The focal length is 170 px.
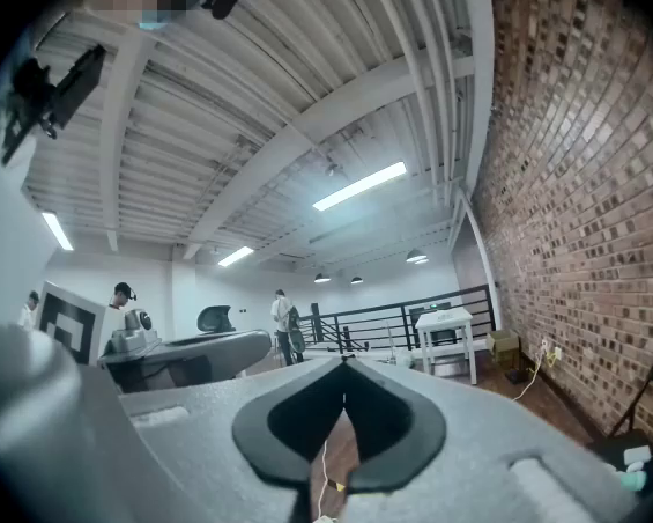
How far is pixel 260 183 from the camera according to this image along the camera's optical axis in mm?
1965

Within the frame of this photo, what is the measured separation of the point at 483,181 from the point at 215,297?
5.77 meters

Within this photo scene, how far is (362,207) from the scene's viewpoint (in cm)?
314.2

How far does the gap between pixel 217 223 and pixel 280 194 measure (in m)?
1.11

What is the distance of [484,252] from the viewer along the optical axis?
1.95m

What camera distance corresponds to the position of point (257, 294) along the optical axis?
17.072 ft

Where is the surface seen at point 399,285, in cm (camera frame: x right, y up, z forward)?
(312.7, -101.4, 707.2)

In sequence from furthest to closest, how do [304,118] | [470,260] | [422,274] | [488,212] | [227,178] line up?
[422,274]
[470,260]
[227,178]
[488,212]
[304,118]

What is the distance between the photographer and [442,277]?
619.3 cm

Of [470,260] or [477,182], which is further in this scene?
[470,260]

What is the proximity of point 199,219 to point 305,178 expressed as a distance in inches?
84.73

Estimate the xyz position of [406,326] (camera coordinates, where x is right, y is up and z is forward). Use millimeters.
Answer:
(1378, -1140, 2731)

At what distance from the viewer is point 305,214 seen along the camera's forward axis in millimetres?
3539

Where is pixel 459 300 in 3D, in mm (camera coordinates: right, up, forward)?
(5671, -1630, 6151)

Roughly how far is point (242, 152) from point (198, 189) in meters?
0.99

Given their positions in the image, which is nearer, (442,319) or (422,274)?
(442,319)

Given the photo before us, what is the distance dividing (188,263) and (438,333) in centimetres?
991.7

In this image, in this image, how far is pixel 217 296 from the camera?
4211 mm

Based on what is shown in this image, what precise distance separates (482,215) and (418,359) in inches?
101.91

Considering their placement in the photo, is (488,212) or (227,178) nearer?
(488,212)

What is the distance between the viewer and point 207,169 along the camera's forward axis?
6.351 feet

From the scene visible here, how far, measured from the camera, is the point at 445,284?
6.12m

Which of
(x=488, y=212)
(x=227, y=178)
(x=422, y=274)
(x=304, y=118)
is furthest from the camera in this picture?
(x=422, y=274)
